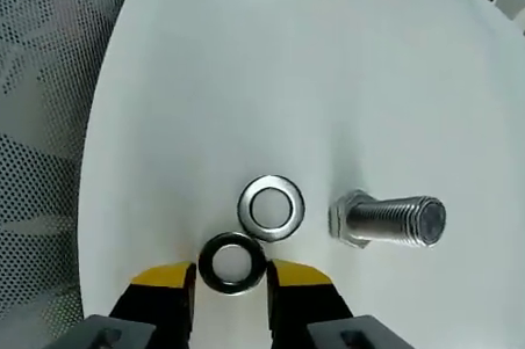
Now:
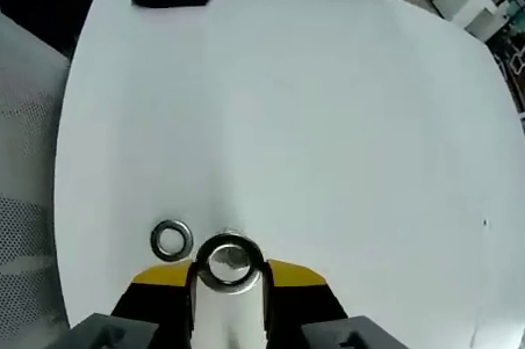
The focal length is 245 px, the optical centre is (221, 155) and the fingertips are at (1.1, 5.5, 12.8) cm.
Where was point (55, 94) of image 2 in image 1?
[109, 9]
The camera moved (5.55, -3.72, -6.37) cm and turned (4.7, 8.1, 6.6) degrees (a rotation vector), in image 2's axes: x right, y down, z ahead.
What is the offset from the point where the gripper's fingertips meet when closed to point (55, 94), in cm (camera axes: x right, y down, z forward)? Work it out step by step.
In image 1: (109, 9)
Lens distortion: too large to triangulate
Estimated depth ≈ 23.5 cm
Right of the camera ≈ -19.7 cm
Down from the camera ≈ -7.3 cm
Offset = (right, down, depth) - fingertips = (-19.7, -7.3, 23.5) - (1.1, 5.5, 12.8) = (-20.8, -12.8, 10.7) cm
If I closed now, would that point be between the fingertips? no
